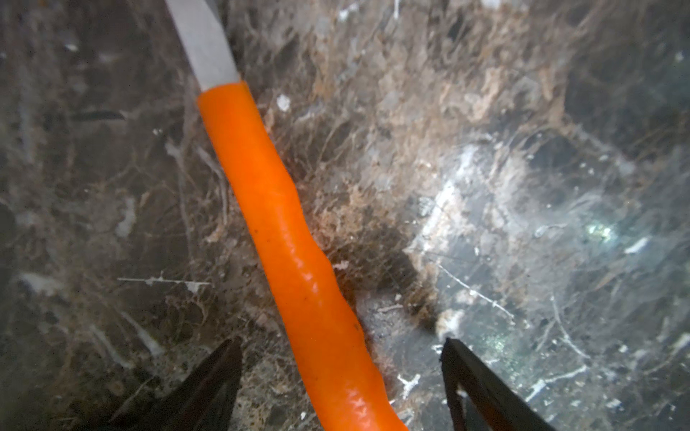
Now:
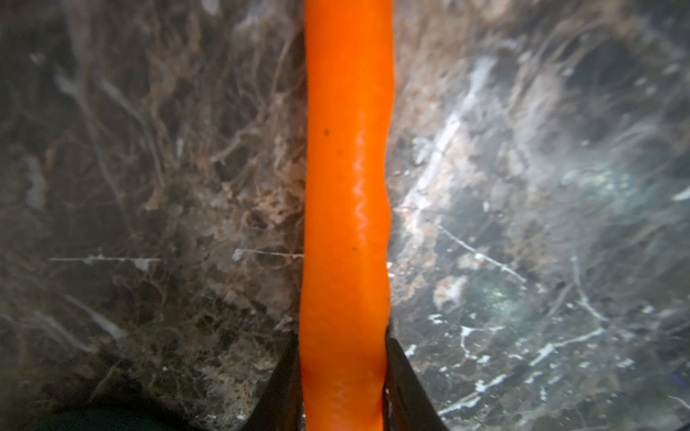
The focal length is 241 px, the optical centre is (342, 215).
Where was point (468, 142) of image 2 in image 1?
[460, 202]
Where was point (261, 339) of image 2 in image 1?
[282, 362]
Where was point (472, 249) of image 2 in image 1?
[467, 286]
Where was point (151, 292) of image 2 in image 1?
[194, 313]
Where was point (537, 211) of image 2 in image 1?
[517, 257]
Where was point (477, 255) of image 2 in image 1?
[471, 292]
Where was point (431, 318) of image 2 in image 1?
[434, 348]
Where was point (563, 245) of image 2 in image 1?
[542, 286]
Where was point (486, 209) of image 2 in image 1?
[477, 253]
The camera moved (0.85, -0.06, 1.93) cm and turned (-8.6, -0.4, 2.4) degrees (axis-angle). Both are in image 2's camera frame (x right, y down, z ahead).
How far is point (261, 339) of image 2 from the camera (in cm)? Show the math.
Same point in image 1: (282, 362)
Lens distortion: small, but non-square pixels can throw off triangulation
Depth by eye ≈ 9.5 cm
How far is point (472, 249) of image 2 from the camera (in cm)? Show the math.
Same point in image 1: (467, 286)
Lens distortion: small
Without the rotation = (467, 286) rotated by (8.6, 0.4, -2.4) degrees = (467, 243)
Shift in y = 243 - 249 = -6 px, too small to triangulate
Depth by eye ≈ 8.1 cm
